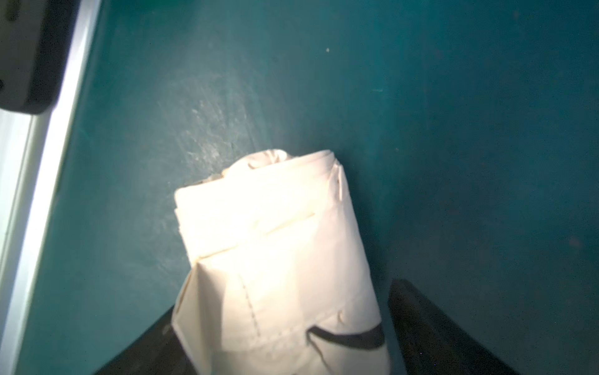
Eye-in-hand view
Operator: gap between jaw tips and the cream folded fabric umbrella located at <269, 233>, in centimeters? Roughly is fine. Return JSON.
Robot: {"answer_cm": 5}
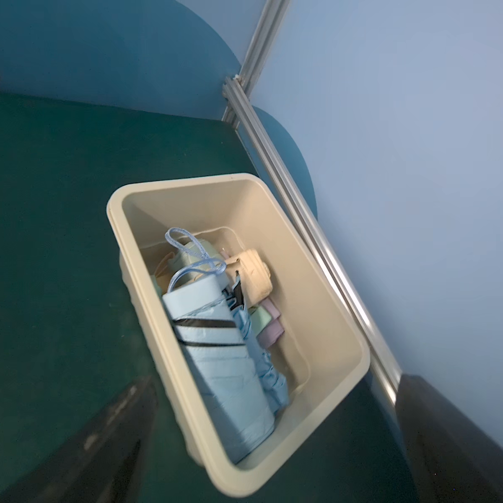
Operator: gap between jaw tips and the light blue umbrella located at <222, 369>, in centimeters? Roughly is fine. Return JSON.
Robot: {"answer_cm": 19}
